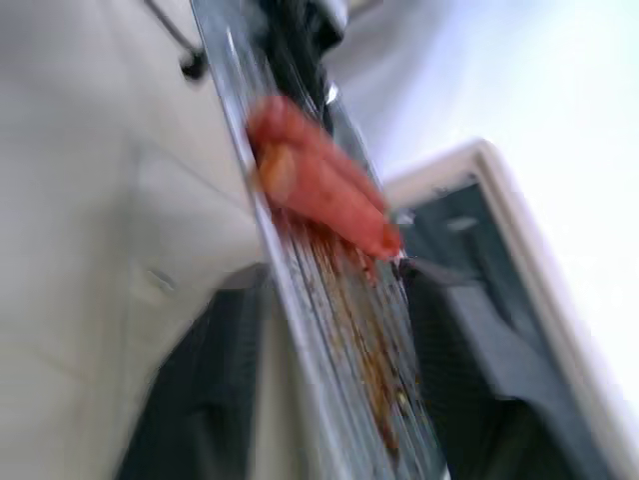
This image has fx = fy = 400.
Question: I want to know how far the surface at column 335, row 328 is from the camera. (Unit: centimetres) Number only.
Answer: 11.0

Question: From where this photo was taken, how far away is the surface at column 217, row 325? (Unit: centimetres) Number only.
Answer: 7.1

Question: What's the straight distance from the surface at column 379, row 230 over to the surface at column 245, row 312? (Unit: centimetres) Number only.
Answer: 7.9

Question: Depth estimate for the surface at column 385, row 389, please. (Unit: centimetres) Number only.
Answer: 11.4

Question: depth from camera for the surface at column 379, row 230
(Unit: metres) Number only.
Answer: 0.143

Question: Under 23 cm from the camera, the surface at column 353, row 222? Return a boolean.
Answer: True

